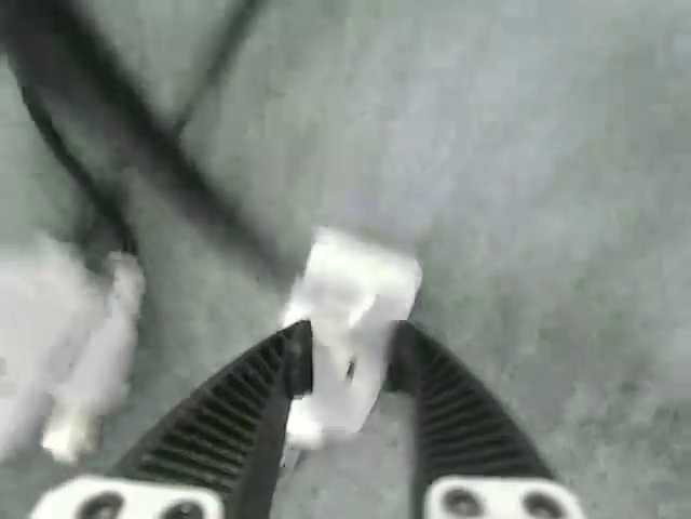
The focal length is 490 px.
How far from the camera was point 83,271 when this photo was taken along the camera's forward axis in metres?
0.146

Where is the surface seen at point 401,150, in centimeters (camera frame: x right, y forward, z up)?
(1.9, 15.4, 3.2)

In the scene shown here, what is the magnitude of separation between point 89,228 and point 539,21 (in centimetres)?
15.4

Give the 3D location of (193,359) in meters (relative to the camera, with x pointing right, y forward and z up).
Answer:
(-0.045, 0.151, -0.032)

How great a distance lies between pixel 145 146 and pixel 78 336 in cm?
5.9

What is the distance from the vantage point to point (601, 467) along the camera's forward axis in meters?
0.151

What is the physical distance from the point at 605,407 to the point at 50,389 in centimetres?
16.2

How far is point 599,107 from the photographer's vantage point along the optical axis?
15.1cm

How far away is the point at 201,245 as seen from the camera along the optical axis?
0.496 ft

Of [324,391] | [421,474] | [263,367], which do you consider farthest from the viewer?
[324,391]

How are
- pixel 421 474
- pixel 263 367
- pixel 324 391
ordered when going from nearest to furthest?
pixel 421 474, pixel 263 367, pixel 324 391

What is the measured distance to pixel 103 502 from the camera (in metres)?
0.072

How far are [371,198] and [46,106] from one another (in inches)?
4.07

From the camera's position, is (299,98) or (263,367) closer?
(263,367)

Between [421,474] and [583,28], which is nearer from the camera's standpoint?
[421,474]

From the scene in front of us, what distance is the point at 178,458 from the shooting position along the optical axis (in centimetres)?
8.3

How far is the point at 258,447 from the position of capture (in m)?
0.089

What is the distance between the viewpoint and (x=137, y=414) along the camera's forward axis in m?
0.150

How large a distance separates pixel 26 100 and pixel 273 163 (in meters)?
0.078

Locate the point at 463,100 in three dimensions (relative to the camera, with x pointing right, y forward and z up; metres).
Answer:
(0.039, 0.155, 0.049)

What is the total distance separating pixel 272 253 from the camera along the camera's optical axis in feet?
0.499

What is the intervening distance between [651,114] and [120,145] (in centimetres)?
16.2
